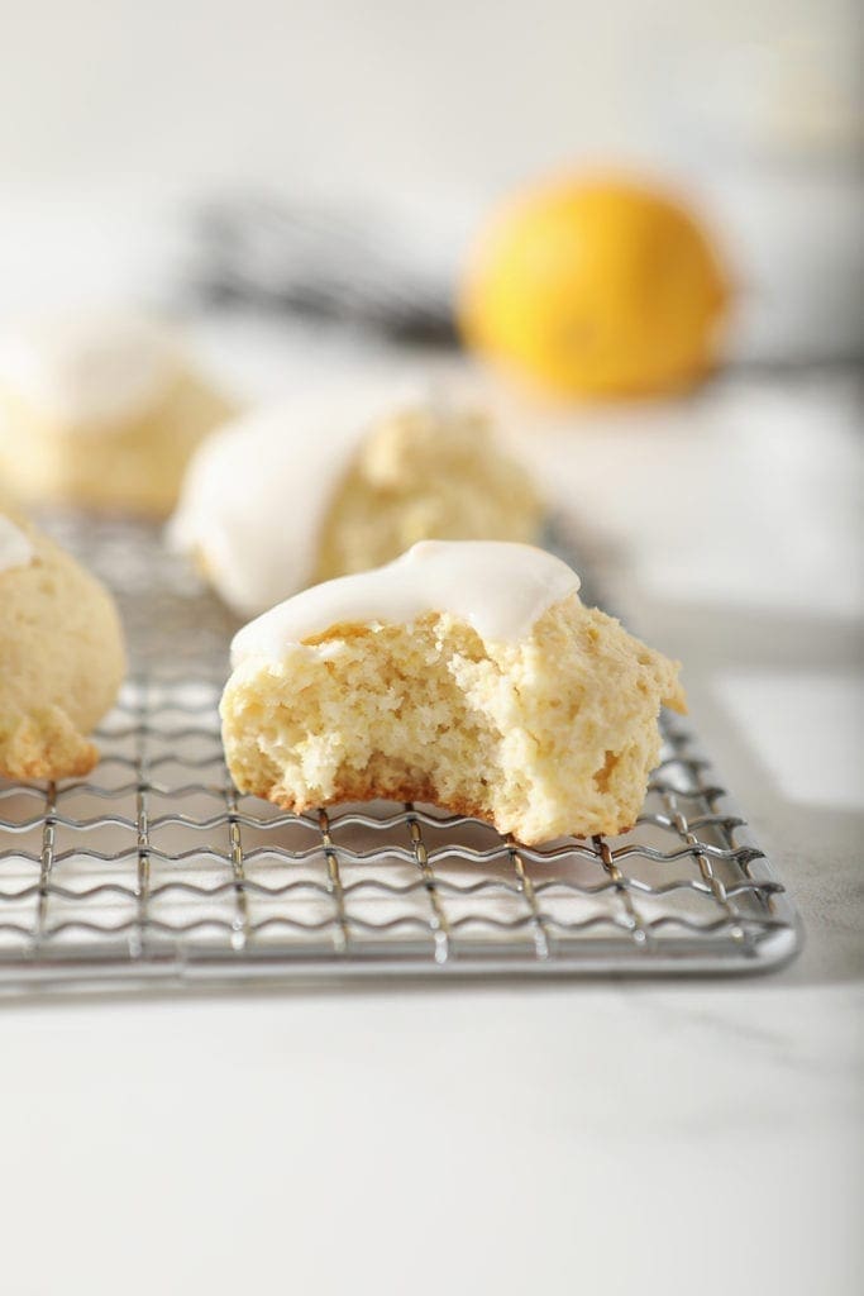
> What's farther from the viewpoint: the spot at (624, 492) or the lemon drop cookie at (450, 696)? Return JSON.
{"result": "spot at (624, 492)"}
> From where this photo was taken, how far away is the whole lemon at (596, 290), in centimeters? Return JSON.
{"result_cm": 57.8}
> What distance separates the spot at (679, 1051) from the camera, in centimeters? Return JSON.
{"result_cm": 33.6}
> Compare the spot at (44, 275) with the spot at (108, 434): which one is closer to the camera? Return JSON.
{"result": "spot at (108, 434)"}
